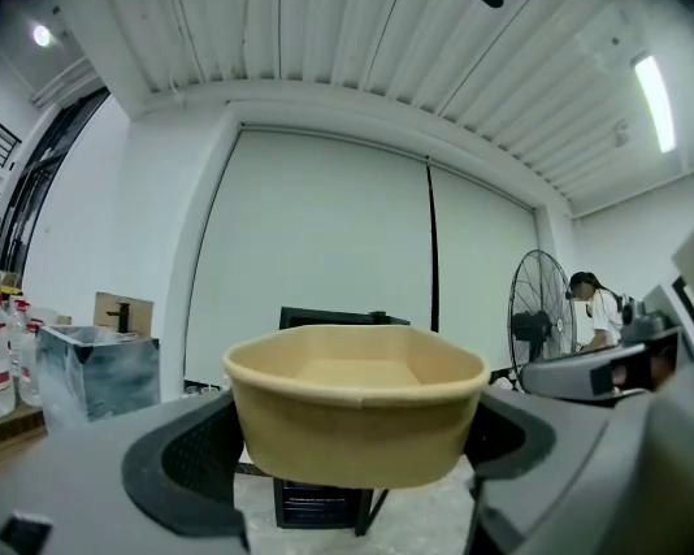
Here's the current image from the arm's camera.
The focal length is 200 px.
(1) Along the viewing direction, how far away is the point at (217, 221), in centimetres? Round it.
Solution: 126
(2) The point at (417, 281) further away than the point at (254, 308)?
Solution: yep
(3) distance the point at (428, 135) and the point at (329, 222)
Use centimetres. Round it.
Solution: 125
(4) Which of the point at (212, 134) and the point at (428, 135) is at the front, depth-wise?
Solution: point at (212, 134)
(5) how far is it the point at (254, 308) to the point at (234, 215)
Use centimetres. Round it.
Solution: 70
(6) Depth to the point at (234, 215), please. Use centimetres. Round it.
Solution: 129
(7) Tell me how far into the scene the point at (329, 222) sits, measured from the camera. Use centimetres. Round it.
Solution: 139
